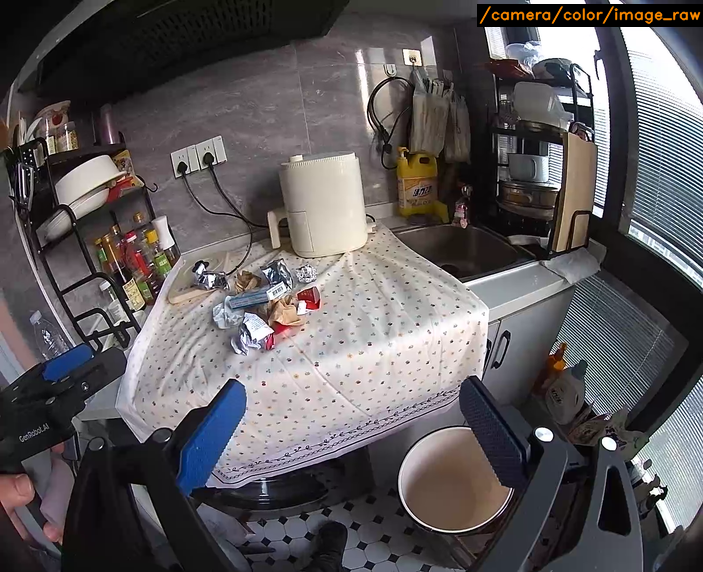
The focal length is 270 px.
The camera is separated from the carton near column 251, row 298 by 51 cm.
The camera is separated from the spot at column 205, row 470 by 7 cm.
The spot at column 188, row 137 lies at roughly 60 cm from the camera.
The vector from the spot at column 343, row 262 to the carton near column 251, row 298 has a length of 25 cm.
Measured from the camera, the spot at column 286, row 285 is 56 cm away.
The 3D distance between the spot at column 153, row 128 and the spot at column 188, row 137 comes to 14 cm.
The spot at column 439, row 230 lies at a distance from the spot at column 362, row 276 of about 39 cm.
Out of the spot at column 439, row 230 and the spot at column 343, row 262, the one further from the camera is the spot at column 439, row 230.
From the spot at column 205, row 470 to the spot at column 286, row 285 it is 50 cm.
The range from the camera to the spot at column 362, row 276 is 60 cm.
